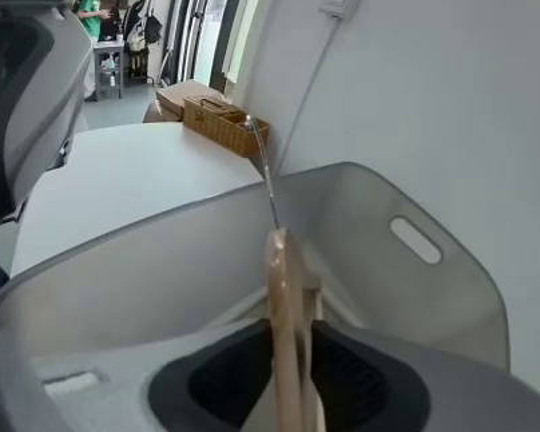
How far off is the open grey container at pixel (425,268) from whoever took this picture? The depth is 22.1cm.
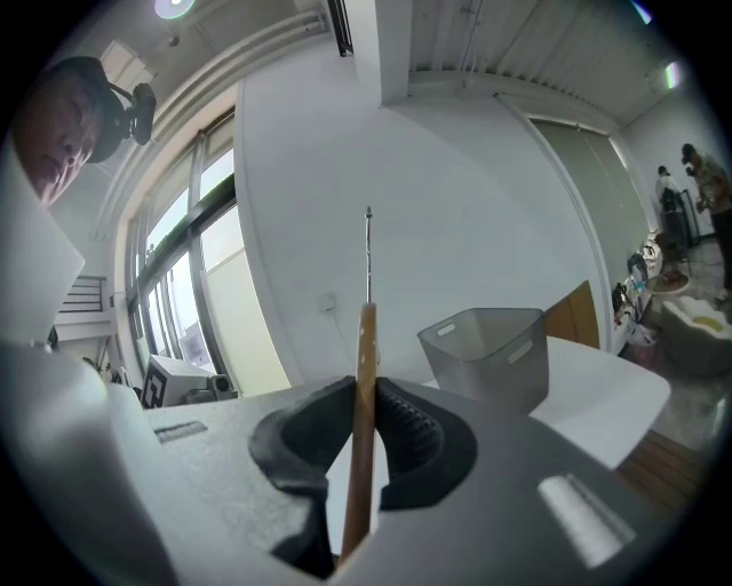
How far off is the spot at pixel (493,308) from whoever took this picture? The depth is 49.9cm.
